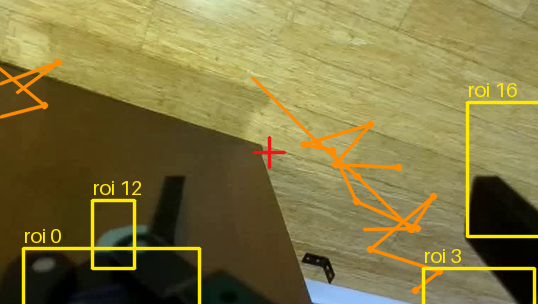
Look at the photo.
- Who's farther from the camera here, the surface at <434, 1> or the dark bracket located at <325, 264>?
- the dark bracket located at <325, 264>
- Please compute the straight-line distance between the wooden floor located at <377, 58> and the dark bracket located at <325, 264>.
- 2.3 ft
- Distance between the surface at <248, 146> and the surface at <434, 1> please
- 2.0 ft
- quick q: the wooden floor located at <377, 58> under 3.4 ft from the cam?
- nope
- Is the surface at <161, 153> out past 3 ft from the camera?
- yep
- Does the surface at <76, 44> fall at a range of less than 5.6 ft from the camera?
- yep
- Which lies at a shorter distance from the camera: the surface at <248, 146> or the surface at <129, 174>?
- the surface at <129, 174>
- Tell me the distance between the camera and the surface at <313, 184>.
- 5.2 ft
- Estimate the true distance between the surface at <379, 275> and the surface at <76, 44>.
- 4.1 ft
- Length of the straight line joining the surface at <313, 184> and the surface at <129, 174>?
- 2.3 ft
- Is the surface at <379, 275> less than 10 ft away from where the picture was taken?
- yep
